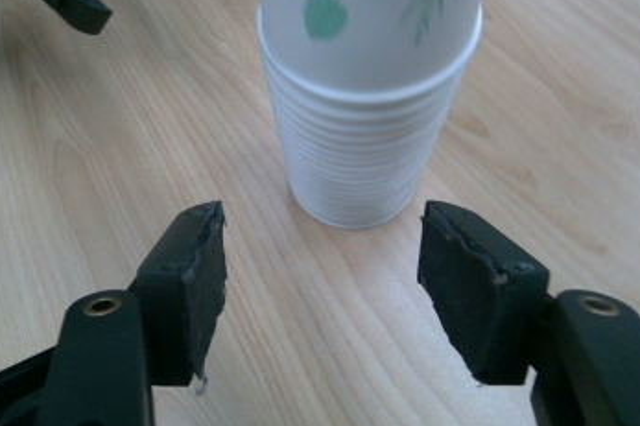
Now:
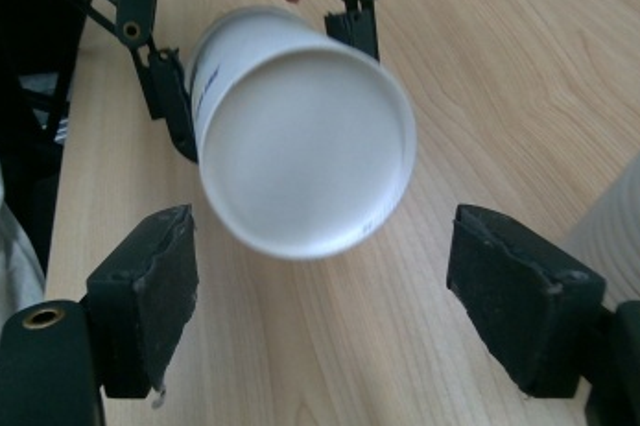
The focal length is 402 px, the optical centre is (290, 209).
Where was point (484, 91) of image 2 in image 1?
[244, 25]
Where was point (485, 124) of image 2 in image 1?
[247, 54]
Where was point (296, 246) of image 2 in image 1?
moved
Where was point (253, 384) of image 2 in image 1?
hidden
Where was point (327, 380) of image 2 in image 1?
hidden
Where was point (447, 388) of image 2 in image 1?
[231, 264]
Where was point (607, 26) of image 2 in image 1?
out of view
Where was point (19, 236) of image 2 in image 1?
out of view
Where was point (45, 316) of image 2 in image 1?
on the gripper
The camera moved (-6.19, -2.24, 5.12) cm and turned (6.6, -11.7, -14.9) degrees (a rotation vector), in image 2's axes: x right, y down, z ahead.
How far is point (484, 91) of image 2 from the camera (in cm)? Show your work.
Same point in image 1: (244, 25)
Lens distortion: small
With the camera's turn undone = (244, 25) rotated by (-6.6, 11.7, 14.9) degrees = (367, 82)
Shift in x = 367 - 484 = -117 px
Pixels from centre = 367 - 290 = 77 px
Depth = (focal length * move right - pixels from centre * move ahead) / shift = (402 * (-6.19) - 77 * 5.12) / (-117) = (-2488.38 - 394.24) / (-117) = -2882.62 / (-117) = 24.6 cm
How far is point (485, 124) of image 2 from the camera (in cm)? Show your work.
Same point in image 1: (247, 54)
Lens distortion: small
With the camera's turn undone = (247, 54) rotated by (-6.6, 11.7, 14.9) degrees = (363, 109)
Shift in x = 363 - 485 = -122 px
Pixels from centre = 363 - 290 = 73 px
Depth = (focal length * move right - pixels from centre * move ahead) / shift = (402 * (-6.19) - 73 * 5.12) / (-122) = (-2488.38 - 373.76) / (-122) = -2862.14 / (-122) = 23.5 cm
